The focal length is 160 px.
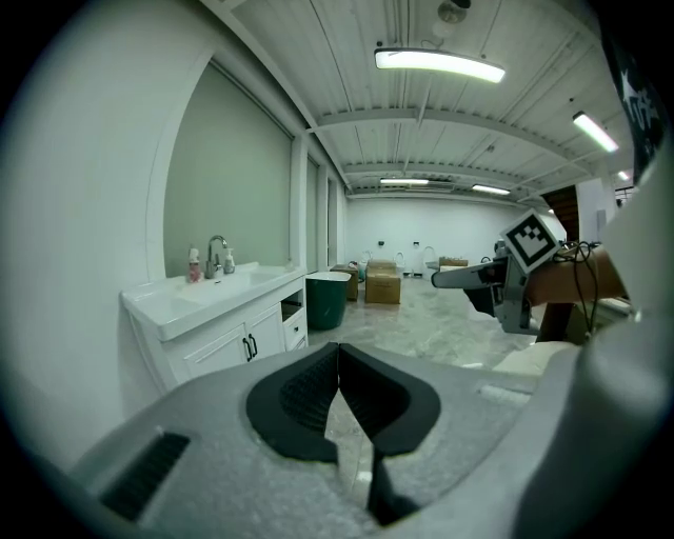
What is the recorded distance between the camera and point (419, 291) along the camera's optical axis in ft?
10.78

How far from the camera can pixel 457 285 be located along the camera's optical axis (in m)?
0.19

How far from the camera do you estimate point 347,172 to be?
3.50 m

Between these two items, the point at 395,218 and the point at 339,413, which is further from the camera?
the point at 395,218

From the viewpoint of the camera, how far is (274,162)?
1.64m

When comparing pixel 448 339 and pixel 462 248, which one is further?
pixel 462 248

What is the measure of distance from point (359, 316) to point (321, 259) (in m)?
1.42

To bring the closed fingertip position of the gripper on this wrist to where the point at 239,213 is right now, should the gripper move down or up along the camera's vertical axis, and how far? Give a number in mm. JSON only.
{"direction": "up", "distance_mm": 543}

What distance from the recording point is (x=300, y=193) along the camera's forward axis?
204.5cm

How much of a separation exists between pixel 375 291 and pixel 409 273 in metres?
2.64

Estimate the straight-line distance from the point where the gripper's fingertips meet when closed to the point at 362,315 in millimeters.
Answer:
2225

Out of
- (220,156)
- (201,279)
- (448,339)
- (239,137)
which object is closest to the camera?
(201,279)

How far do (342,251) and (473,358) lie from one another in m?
3.85

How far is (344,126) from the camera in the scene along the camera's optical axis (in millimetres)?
2097

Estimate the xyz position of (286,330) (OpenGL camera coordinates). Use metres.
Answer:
(-0.329, -0.408, -0.965)

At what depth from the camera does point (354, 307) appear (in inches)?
97.66

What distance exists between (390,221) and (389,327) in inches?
145.18

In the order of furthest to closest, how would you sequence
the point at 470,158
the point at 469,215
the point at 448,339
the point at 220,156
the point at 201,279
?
the point at 469,215, the point at 470,158, the point at 448,339, the point at 220,156, the point at 201,279

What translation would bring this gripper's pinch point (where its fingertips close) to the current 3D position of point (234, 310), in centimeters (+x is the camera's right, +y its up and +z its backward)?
(-42.3, -11.9, -45.1)

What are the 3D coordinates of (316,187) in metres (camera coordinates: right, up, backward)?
(-0.417, 1.558, -2.909)

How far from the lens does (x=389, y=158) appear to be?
302.5 centimetres

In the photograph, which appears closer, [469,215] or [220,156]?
[220,156]

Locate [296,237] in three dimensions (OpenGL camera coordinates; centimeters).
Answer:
(-56.5, 41.0, -211.5)

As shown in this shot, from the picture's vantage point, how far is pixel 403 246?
4668 millimetres

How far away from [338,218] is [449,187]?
10.616 ft

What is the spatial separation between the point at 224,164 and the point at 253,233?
681 mm

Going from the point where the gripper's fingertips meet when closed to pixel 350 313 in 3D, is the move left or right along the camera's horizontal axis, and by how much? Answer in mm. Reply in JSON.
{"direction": "right", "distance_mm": 175}
